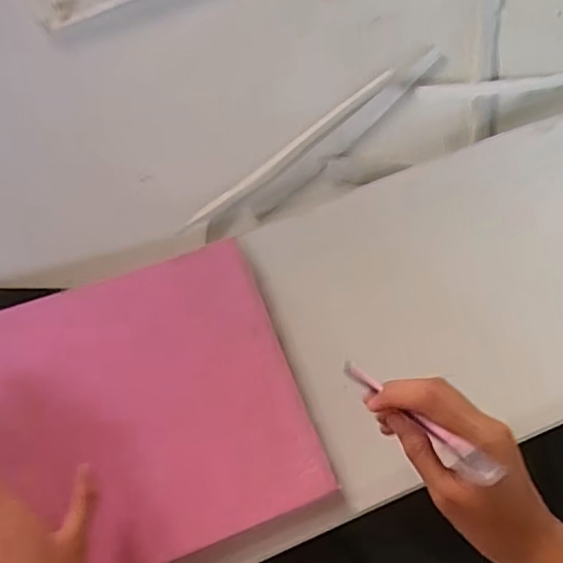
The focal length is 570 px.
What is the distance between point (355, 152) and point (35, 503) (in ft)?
1.31

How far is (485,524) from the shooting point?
319 millimetres

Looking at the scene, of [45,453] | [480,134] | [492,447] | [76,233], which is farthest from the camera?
[76,233]

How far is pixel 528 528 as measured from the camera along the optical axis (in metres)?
0.32

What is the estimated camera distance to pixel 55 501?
14.09 inches

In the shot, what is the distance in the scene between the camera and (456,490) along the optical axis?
325 mm

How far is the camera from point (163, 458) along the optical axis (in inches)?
15.61

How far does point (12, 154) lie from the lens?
1.983ft

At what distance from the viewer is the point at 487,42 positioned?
1.944ft

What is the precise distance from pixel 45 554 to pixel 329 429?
0.20m

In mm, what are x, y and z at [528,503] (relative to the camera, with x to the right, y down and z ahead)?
(139, 125, 322)

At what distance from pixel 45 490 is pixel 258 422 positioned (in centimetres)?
14.5

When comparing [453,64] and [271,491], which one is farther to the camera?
[453,64]

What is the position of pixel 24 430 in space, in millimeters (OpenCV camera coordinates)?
(-169, 98, 378)

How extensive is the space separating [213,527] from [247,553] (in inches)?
1.17

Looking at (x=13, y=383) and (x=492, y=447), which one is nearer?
(x=492, y=447)

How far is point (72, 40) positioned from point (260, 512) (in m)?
0.52

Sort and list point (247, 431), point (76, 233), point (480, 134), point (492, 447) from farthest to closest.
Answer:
point (76, 233)
point (480, 134)
point (247, 431)
point (492, 447)

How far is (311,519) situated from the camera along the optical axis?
0.40 metres

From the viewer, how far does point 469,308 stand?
0.48 m

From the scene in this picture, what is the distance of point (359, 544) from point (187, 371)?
51.7cm

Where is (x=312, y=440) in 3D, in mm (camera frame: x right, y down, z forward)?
(22, 114, 412)
